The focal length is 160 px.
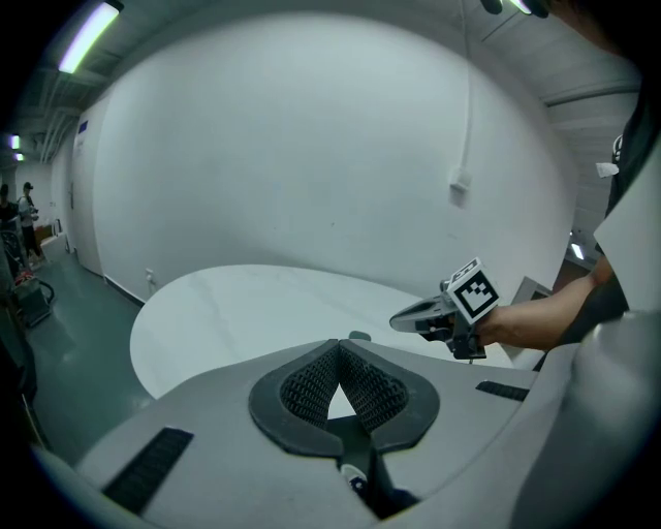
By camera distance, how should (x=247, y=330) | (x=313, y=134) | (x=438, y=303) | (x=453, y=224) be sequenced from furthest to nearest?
(x=453, y=224)
(x=313, y=134)
(x=247, y=330)
(x=438, y=303)

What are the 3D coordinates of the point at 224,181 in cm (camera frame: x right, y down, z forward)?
(-49.3, -37.4, 56.4)

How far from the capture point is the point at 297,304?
0.450 m

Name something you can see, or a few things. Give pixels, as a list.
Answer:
- disc [357,336]

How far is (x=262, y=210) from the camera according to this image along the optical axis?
2.024 feet

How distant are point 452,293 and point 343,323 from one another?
29.4 cm

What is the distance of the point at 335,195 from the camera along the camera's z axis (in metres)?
0.605

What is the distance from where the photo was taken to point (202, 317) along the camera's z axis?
29.3 cm

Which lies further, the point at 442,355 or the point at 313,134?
the point at 313,134

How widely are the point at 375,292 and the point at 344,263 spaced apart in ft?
0.621

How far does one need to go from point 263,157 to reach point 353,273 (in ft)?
2.118

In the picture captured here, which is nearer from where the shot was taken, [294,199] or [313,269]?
[294,199]

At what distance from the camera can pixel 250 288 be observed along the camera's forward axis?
0.452 meters

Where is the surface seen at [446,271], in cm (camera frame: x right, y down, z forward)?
(59.6, 3.5, 72.8)

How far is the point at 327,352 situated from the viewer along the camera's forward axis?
0.094 m

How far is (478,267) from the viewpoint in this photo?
0.178 metres

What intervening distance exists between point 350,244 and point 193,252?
0.832 m

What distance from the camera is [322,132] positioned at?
51.4cm
